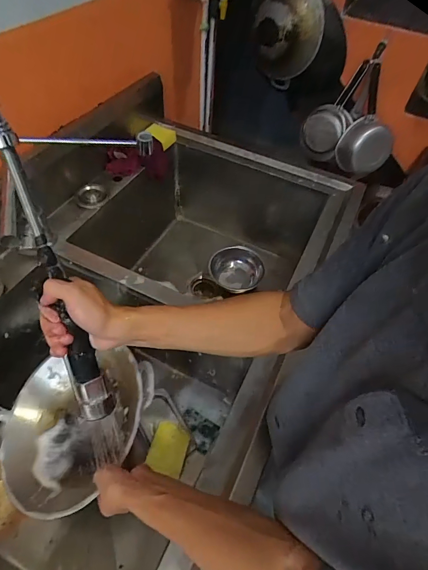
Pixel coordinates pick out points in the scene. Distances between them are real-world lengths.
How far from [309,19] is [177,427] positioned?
1221mm

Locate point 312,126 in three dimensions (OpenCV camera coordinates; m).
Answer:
(0.338, -0.546, 1.199)

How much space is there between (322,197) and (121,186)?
0.620 metres

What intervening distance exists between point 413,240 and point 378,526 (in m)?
0.223

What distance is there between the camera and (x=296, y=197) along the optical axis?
1115 millimetres

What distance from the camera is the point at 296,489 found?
0.360 m

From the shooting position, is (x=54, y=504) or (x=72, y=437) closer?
(x=54, y=504)

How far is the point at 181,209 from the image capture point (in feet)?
4.180

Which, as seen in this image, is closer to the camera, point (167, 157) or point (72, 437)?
point (72, 437)

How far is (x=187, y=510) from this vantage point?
414 millimetres

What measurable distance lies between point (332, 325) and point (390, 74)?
46.58 inches

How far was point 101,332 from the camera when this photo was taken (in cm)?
41.5

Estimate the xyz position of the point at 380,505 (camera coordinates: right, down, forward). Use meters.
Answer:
(0.124, 0.165, 0.260)

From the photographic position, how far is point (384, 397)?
0.249m

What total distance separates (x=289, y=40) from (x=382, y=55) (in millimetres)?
325

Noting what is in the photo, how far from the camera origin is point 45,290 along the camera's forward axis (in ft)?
1.322

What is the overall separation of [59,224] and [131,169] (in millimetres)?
302

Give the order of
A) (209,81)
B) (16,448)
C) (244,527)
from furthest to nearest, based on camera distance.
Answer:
(209,81) → (16,448) → (244,527)

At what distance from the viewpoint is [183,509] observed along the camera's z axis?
0.418 metres

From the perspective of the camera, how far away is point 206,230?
1271 millimetres

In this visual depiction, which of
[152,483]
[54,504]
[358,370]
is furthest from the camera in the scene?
[54,504]

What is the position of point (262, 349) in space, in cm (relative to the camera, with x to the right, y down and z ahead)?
(6.3, 8.5, 45.6)
